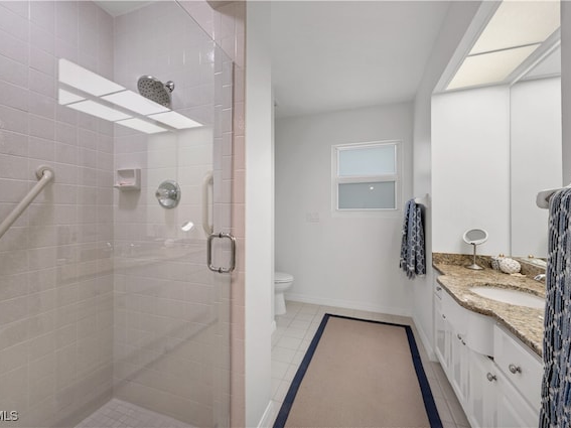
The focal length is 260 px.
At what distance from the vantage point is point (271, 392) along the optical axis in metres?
1.73

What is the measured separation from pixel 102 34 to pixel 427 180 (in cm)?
243

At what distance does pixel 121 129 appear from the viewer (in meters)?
1.11

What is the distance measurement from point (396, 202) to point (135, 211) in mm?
2821

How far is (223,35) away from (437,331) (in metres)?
2.39

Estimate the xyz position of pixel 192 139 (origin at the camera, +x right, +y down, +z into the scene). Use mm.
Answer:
(-449, -359, 1220)

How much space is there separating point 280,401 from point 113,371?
1033 mm

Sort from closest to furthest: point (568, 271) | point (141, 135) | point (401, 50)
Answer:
1. point (568, 271)
2. point (141, 135)
3. point (401, 50)

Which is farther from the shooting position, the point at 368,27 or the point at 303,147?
the point at 303,147

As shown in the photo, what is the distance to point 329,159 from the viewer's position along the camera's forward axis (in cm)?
337

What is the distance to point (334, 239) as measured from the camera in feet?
11.0

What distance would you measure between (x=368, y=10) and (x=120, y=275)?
2.15 meters

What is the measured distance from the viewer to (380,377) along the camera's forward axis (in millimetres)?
1961

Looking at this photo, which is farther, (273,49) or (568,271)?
(273,49)

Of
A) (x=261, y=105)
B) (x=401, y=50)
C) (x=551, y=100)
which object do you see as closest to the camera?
(x=261, y=105)

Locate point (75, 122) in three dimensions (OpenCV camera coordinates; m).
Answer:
(-0.87, -0.38, 1.01)

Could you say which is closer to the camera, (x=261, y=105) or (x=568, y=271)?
(x=568, y=271)

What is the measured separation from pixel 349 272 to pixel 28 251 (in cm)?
301

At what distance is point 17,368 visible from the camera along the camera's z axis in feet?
3.07

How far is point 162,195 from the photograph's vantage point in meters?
1.20

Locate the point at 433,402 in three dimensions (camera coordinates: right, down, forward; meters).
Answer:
(0.94, 1.21, 1.72)

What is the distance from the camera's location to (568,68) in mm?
824

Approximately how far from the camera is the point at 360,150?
3329 mm
